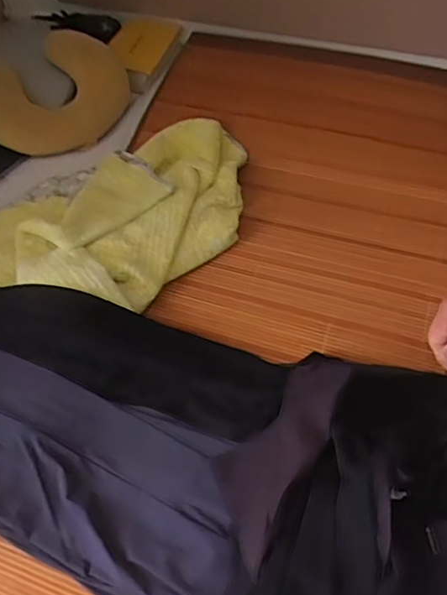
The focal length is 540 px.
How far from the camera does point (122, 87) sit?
47.43 inches

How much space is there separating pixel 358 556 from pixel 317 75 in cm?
98.8

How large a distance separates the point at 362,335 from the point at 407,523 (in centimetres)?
31.8

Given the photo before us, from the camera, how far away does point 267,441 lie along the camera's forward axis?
2.272 ft

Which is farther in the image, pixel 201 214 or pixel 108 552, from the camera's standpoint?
pixel 201 214

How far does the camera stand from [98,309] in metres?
0.830

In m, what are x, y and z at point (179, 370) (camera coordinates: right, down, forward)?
(-0.066, 0.109, 0.808)

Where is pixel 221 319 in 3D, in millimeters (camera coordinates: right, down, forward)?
(-4, 36, 890)

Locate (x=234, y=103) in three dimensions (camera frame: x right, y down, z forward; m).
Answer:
(0.025, -0.426, 1.159)

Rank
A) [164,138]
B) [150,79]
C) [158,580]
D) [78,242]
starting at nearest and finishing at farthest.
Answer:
1. [158,580]
2. [78,242]
3. [164,138]
4. [150,79]

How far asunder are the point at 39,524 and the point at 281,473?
0.321 metres

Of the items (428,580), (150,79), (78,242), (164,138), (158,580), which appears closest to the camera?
(428,580)

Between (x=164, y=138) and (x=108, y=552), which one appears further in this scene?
(x=164, y=138)

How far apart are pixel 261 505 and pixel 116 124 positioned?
2.956 ft

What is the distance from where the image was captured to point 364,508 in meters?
0.590

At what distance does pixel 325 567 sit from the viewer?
579 millimetres

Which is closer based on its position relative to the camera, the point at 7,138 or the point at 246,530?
the point at 246,530

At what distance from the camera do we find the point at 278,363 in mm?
841

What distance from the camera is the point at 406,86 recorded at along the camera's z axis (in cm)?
120.0

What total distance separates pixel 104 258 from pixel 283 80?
0.601 meters

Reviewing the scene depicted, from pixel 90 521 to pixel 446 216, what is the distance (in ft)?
2.616

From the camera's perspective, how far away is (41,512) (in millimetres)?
707

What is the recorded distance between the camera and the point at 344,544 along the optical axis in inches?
22.85
